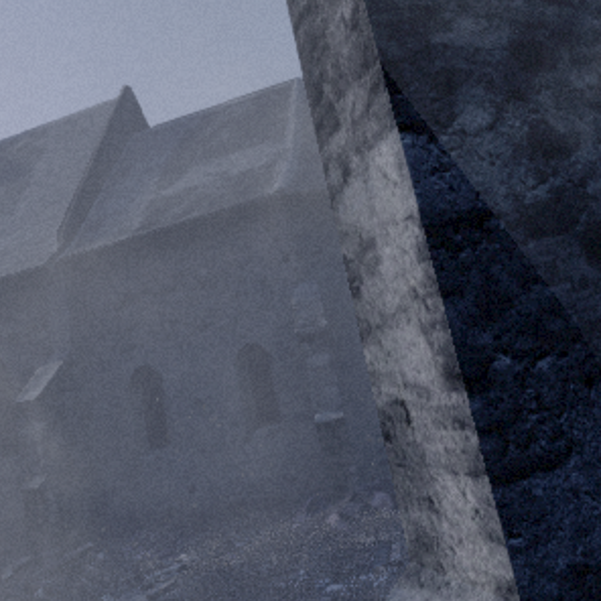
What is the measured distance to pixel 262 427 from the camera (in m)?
15.5

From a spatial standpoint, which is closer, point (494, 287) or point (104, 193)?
point (494, 287)

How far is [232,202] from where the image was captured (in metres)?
15.5

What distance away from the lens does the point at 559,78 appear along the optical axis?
188 cm

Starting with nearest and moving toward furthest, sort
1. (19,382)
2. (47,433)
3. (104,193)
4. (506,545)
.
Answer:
(506,545)
(47,433)
(19,382)
(104,193)

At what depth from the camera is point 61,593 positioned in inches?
498

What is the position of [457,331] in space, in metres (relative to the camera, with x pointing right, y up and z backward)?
(0.41, -0.08, -1.64)

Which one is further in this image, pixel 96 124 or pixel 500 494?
pixel 96 124

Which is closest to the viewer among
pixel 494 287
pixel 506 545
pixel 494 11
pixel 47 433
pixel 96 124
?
pixel 506 545

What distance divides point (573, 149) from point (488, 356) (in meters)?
0.71

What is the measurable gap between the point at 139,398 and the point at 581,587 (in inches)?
627

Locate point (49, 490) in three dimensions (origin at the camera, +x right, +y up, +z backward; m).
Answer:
(-5.36, -4.05, -15.44)

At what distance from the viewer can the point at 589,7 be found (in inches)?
77.4

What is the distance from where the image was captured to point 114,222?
57.3 ft

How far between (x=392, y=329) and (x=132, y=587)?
40.8 ft

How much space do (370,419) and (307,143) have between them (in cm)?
719

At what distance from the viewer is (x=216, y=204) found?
15.9 meters

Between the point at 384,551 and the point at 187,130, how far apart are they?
13.9 m

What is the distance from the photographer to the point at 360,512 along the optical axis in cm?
1250

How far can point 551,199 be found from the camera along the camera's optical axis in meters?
1.79

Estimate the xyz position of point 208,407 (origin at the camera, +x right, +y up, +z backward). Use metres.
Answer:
(-2.06, -2.40, -15.84)

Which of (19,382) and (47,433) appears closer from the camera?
(47,433)

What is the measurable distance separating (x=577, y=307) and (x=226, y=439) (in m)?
14.4
